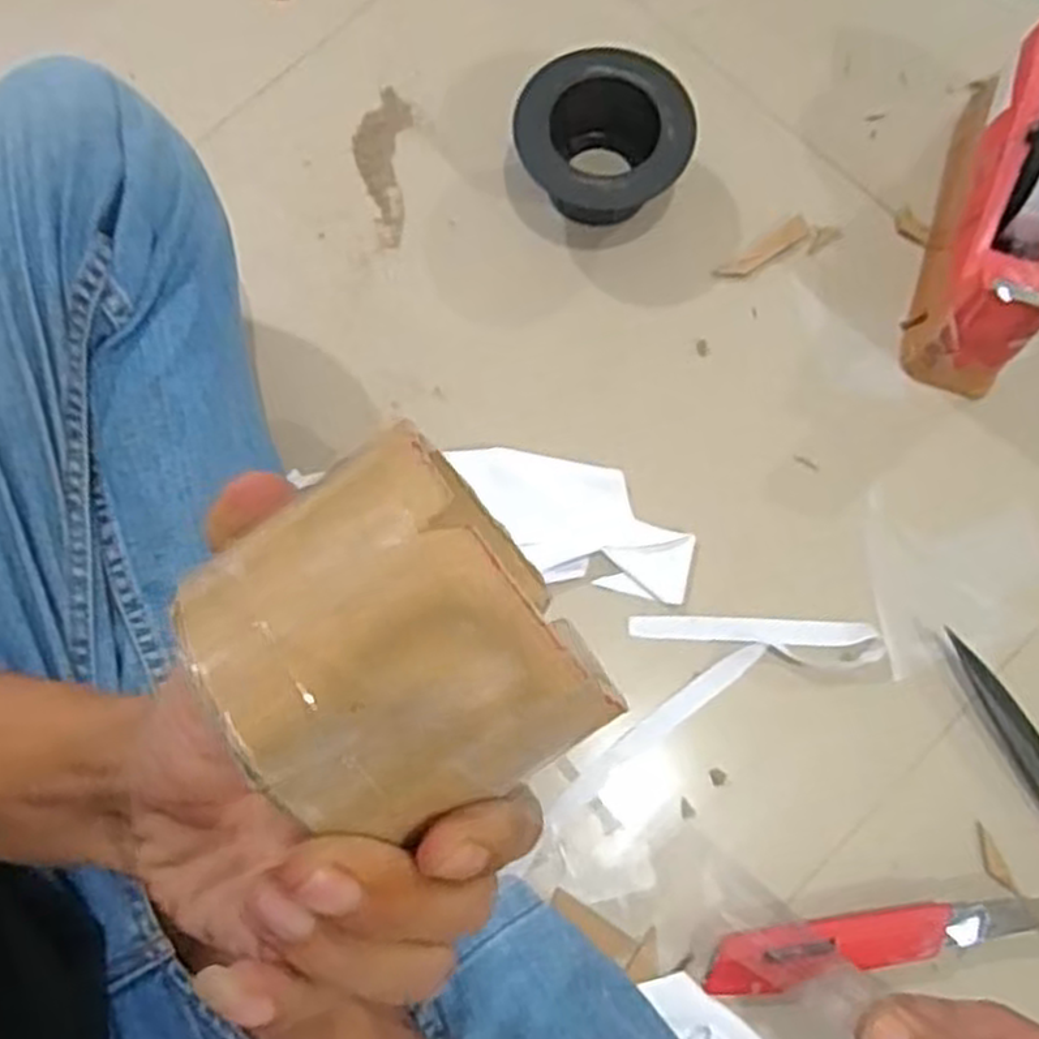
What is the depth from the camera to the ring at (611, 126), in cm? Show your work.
Edges: (511, 135), (697, 135)
Actual size across the view ≈ 11.6 cm
Size in the image = 697 − 511 = 186 px
Focal length ≈ 950 px
Distance = focal length × actual size ÷ size in the image = 950 × 11.6 ÷ 186 = 59.2 cm
